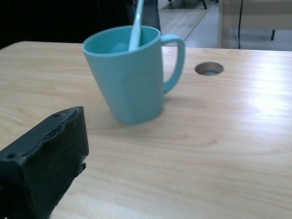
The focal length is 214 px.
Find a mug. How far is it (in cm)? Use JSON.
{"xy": [130, 76], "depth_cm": 22.5}
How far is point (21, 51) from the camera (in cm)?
52.9
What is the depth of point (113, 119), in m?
0.284
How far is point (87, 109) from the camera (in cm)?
30.7
